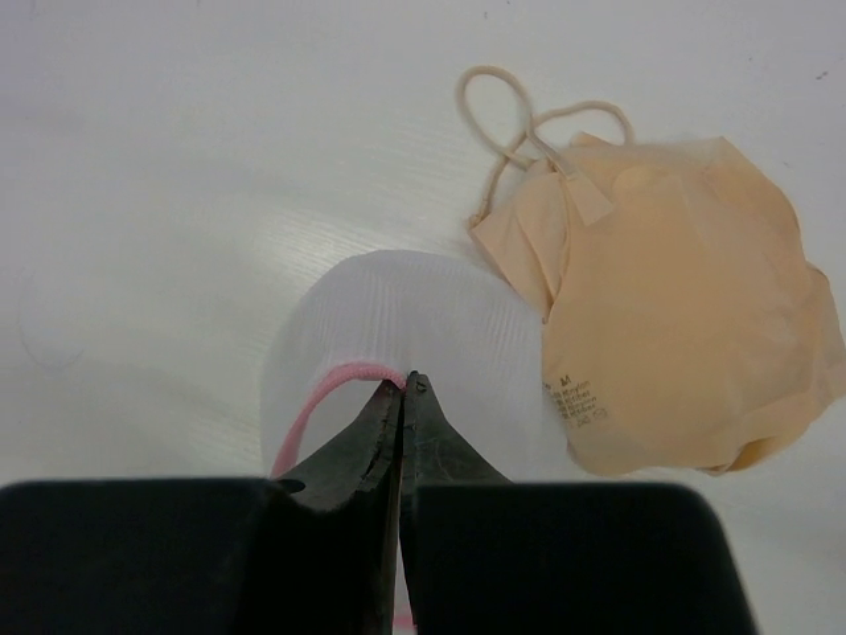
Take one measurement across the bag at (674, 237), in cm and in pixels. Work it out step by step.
Real size ≈ 14.6 cm
Opposite edges: (530, 303), (779, 190)
Size in the image = √((779 − 530)² + (303 − 190)²) = 273 px
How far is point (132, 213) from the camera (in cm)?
32.2
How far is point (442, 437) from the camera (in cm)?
9.7
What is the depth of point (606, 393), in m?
0.256
